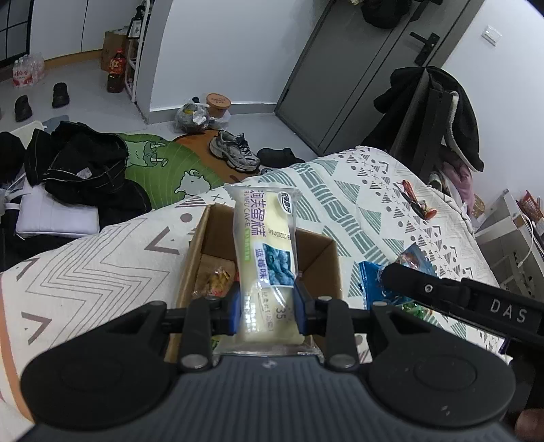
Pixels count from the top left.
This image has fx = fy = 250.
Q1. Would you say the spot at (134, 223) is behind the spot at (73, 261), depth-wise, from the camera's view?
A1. Yep

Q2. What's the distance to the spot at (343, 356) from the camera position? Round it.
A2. 6 cm

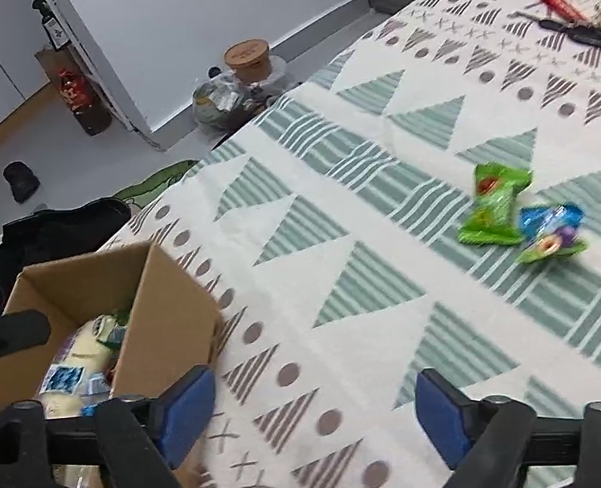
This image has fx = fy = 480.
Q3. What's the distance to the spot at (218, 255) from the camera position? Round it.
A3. 41 cm

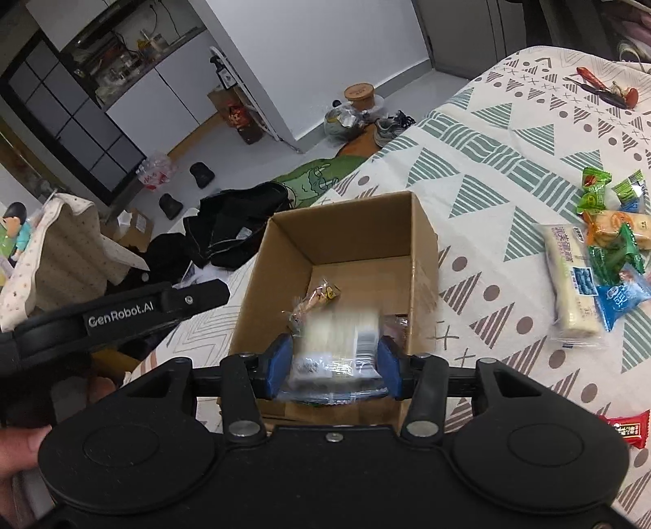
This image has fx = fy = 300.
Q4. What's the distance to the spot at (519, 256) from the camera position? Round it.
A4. 27 cm

